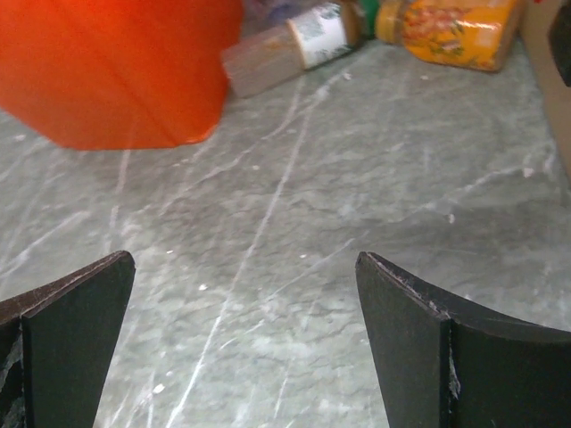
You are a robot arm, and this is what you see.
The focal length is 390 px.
- Checking: how far is the spot at column 313, row 257 from my camera right now?
- 34.7 cm
- Calculate the distance from the spot at column 313, row 257 to the spot at column 458, row 399.
- 27.1 cm
- How do the spot at column 458, row 384 and the spot at column 4, row 61 compare, which is closer to the camera?
- the spot at column 458, row 384
- Distance from the spot at column 458, row 384 to the spot at column 528, row 254?
- 28.1 cm
- Along the viewing direction, how far away is the spot at column 404, row 117?
- 38.3 cm
- What is the range offset of the spot at column 528, row 254 behind the spot at column 458, row 399?
- 23.5 cm
- What's the depth to the spot at column 449, row 333?
- 8.0 cm
- Using depth, how far is the spot at column 404, row 117 from the spot at column 449, row 333?
- 33.5 cm
